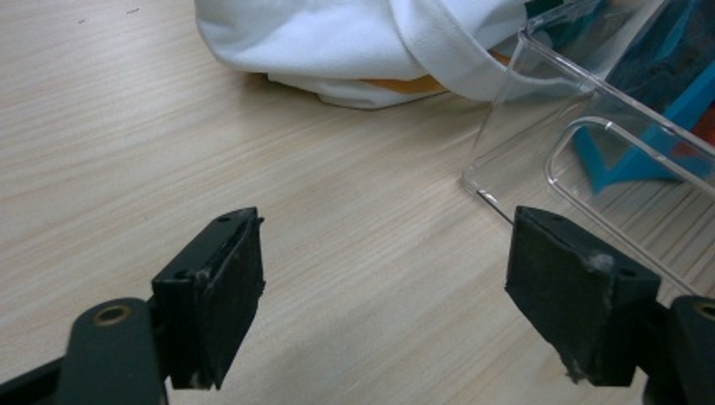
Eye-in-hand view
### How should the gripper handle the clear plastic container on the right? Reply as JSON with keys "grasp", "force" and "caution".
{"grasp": "pinch one thin wall at the rim, one finger inside and one outside", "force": "light to moderate", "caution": "rigid clear plastic may crack, and the contents could shift, so keep it level"}

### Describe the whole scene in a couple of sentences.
The view looks down at a pale wood-grain tabletop, with the gripper's worn black fingers spread apart at the lower left and right and nothing held between them. A white cloth item that looks like a bag, with a strap and a bit of orange showing, sits along the top edge. To the right is a transparent plastic bin with blue and some reddish items in it.

### How far into the scene is the white bag at column 338, row 41, counting from the camera?
~18.7 cm.

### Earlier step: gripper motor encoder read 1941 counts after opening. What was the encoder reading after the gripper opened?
1941 counts

### What depth does the camera see the surface at column 17, row 201 at?
~16.1 cm.

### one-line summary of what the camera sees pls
Two black gripper fingers are open over a light wood-grain surface, with a white fabric item at the top and a clear plastic container holding something blue on the right.

### In terms of distance to the camera, which is greater: the surface at column 449, row 385 or the surface at column 360, row 37?
The surface at column 360, row 37.

### Which one's nearer, the surface at column 331, row 250 or the surface at column 577, row 91?
The surface at column 577, row 91.

